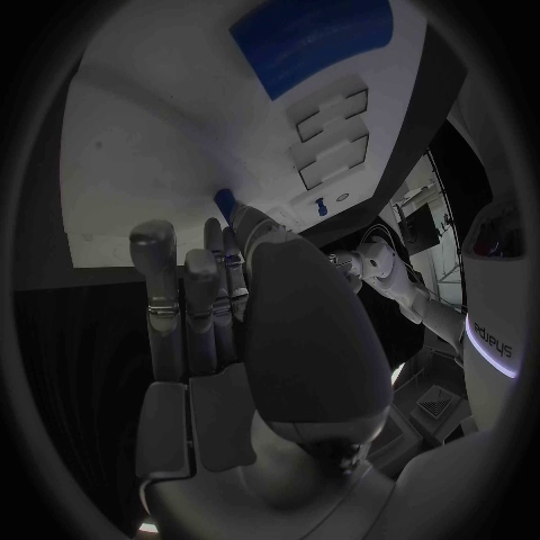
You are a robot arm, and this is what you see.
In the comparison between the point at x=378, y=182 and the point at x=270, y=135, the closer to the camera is the point at x=270, y=135.
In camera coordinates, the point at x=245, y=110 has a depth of 7 centimeters.
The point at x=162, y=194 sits 9 centimeters from the camera.
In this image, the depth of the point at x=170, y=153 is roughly 7 centimeters.
